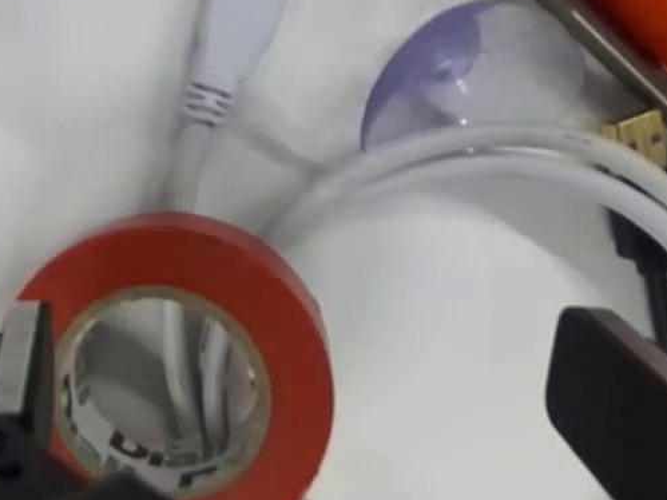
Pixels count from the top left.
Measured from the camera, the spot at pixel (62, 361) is 170 mm away.
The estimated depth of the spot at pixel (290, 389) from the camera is 173 mm.
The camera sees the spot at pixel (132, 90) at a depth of 187 mm.
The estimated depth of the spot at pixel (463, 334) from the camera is 220 mm.
